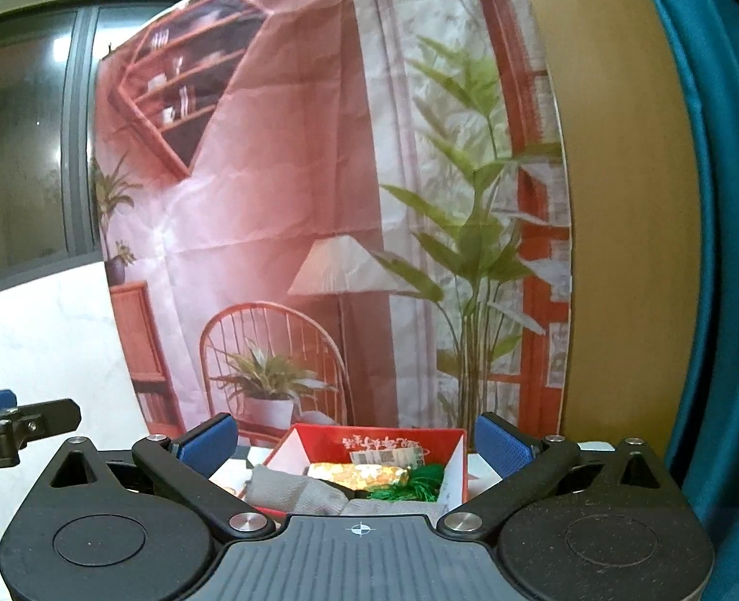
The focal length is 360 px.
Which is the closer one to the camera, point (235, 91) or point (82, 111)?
point (235, 91)

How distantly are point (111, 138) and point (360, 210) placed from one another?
33.26 inches

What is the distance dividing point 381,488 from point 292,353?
1.426 feet

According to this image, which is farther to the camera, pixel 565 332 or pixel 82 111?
pixel 82 111

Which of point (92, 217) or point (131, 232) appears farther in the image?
point (92, 217)

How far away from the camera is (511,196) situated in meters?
0.69

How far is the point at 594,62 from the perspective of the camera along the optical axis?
0.54 m

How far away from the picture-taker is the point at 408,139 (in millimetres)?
705

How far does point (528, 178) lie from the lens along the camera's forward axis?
0.67 metres

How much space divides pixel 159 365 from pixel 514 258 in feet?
3.33

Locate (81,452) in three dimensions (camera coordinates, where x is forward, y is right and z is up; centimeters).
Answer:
(6.4, -7.2, -3.7)

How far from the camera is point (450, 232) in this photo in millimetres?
732

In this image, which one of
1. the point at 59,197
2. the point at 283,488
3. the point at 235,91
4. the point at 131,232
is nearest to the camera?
the point at 283,488

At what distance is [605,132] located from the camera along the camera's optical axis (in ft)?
1.91

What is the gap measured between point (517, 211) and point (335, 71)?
1.624 feet

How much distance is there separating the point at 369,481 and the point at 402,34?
891 mm

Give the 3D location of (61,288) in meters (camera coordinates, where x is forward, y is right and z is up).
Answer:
(0.973, -1.104, 0.066)

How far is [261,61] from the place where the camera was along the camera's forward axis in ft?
2.36

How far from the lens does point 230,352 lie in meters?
0.91

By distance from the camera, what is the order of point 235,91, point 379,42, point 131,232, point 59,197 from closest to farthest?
point 379,42, point 235,91, point 131,232, point 59,197

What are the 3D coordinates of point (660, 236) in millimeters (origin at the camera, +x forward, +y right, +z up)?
(579, 611, 147)

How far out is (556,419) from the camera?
758 mm

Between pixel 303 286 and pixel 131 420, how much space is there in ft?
3.18
